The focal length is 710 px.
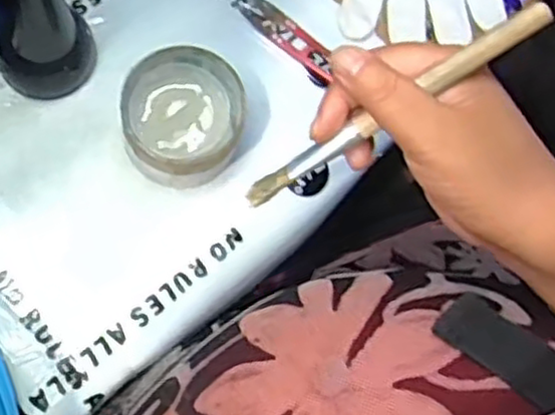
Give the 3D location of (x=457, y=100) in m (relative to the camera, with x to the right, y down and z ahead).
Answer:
(0.077, -0.047, 0.320)

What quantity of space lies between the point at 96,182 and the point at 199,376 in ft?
0.615

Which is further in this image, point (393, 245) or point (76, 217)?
point (393, 245)

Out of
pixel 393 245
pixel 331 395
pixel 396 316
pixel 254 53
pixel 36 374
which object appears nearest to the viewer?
pixel 331 395

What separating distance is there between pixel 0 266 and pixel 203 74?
0.185m

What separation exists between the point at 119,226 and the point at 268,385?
201 millimetres

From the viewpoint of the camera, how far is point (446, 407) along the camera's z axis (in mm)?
296

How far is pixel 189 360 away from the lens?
369mm

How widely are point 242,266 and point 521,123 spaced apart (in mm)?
222

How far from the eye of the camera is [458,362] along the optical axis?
12.24 inches

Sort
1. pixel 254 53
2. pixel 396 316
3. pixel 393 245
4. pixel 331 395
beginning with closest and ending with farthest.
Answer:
pixel 331 395
pixel 396 316
pixel 254 53
pixel 393 245

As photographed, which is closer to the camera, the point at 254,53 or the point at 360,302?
the point at 360,302

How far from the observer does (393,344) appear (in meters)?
0.322

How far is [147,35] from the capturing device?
20.34 inches

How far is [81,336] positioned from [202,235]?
0.103 metres

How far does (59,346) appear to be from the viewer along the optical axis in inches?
18.02

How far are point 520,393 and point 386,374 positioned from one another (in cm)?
5.0

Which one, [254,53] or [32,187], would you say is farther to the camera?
[254,53]

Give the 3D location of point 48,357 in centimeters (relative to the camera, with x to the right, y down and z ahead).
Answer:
(-14.7, 9.6, 45.5)

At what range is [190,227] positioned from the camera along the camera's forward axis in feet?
1.601

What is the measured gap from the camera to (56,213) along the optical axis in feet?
1.569

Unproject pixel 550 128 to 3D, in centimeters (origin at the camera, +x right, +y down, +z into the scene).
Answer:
(31.4, -9.5, 87.2)

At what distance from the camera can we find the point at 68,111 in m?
0.489
